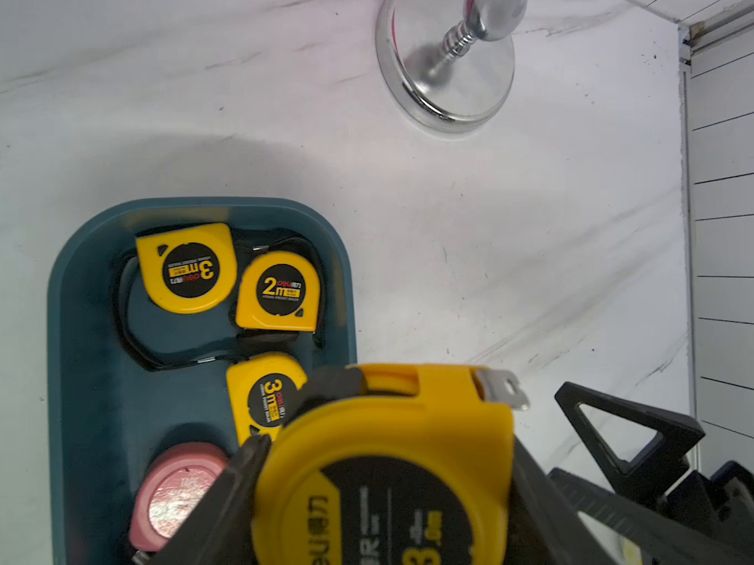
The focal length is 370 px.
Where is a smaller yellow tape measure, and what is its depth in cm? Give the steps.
Position in the image: (186, 258)
Edges: (181, 229), (197, 312)
Span in pixels = √((197 − 181)² + (312 − 229)²) = 85 px
Physical span ≈ 5.3 cm
Depth = focal length × physical span / span in pixels = 370 × 5.3 / 85 = 23.1 cm
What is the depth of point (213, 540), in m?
0.066
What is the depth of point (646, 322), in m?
0.465
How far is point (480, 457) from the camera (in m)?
0.071
